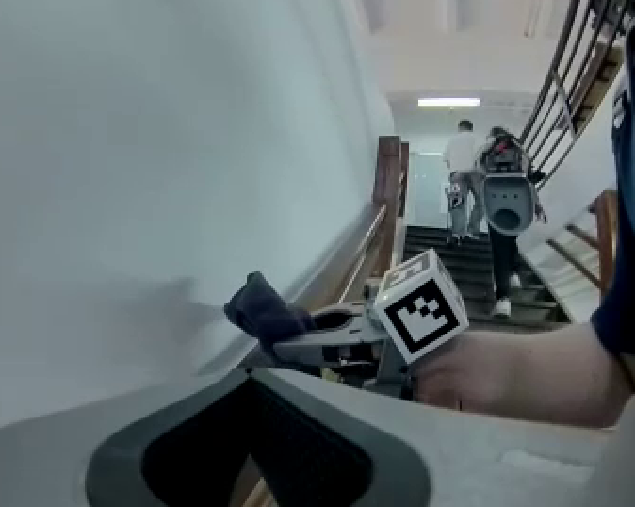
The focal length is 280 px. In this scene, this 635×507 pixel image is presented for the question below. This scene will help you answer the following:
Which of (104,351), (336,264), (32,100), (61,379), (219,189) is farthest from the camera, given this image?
(336,264)

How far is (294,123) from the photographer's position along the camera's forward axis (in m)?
0.585

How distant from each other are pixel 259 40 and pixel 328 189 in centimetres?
52.8

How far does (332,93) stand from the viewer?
33.65 inches

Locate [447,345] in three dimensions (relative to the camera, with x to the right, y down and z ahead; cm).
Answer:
(13.1, 9.2, 27.8)

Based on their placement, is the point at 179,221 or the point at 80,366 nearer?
the point at 80,366

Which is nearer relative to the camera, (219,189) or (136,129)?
(136,129)

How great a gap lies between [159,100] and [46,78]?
0.391ft

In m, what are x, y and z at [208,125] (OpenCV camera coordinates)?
(-0.133, -0.162, 0.316)

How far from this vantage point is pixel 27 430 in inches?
1.69

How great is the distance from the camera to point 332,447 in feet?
0.225

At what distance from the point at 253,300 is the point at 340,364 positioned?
11.5 centimetres

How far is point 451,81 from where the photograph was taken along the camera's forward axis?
421.3 cm

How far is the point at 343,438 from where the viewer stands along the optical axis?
0.221ft

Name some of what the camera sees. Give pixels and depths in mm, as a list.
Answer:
- cloth (262,306): 300 mm

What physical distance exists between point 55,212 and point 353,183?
1198 mm

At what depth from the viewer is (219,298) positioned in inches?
14.84

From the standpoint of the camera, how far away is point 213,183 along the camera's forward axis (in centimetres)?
34.3
